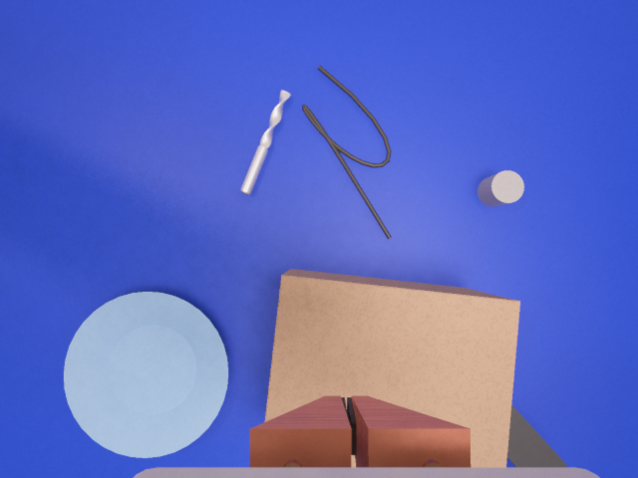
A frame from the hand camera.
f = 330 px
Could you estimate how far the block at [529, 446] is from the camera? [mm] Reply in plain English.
From the lens, the block at [529, 446] is about 287 mm away.
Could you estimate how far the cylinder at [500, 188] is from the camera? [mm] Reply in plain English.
From the lens, the cylinder at [500, 188] is about 296 mm away.
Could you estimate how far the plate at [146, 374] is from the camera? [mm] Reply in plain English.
From the lens, the plate at [146, 374] is about 309 mm away.
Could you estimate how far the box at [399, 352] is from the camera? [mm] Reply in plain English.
From the lens, the box at [399, 352] is about 229 mm away.
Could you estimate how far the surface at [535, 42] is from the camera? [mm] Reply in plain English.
From the lens, the surface at [535, 42] is about 329 mm away.
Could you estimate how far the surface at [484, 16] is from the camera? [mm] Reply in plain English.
From the lens, the surface at [484, 16] is about 329 mm away.
